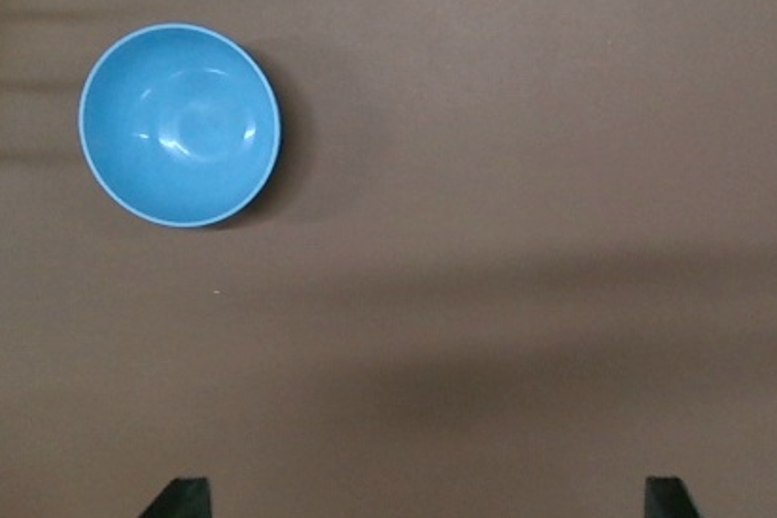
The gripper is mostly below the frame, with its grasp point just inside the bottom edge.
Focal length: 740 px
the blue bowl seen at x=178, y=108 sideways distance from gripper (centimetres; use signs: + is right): -20.2
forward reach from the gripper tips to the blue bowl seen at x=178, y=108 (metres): 0.366
